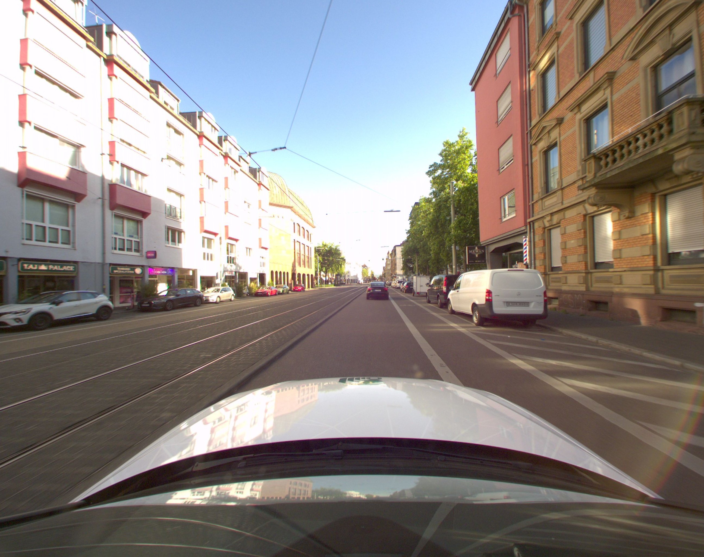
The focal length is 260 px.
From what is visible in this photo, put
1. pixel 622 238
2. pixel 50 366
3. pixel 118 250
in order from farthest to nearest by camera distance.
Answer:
pixel 118 250, pixel 622 238, pixel 50 366

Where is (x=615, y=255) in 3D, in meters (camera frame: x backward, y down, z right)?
(-8.73, -0.70, 8.57)

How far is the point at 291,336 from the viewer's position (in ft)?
23.0

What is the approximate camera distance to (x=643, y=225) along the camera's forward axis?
25.6 feet

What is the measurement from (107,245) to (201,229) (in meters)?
8.85

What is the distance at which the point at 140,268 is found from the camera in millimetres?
21983

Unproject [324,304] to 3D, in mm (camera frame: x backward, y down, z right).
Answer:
(-17544, 1829, -2141)

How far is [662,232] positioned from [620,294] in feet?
6.88

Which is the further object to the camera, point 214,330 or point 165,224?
point 165,224

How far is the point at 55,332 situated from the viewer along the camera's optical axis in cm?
1023

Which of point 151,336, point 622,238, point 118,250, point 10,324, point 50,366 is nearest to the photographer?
point 50,366

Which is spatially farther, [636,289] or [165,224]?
[165,224]

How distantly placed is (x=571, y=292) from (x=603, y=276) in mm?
1369

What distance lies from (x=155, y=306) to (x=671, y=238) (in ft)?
79.6

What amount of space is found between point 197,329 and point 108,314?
9.57 m

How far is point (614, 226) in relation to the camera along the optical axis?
8794 millimetres

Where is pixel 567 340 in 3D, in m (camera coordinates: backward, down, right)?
(-6.70, 1.59, 5.36)

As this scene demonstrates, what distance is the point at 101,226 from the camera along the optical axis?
16199mm

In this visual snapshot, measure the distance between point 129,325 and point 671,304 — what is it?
61.2 ft

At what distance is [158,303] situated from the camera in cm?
1744

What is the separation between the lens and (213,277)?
90.2ft

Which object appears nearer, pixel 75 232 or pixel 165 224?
pixel 75 232

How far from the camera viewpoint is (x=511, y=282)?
8058mm
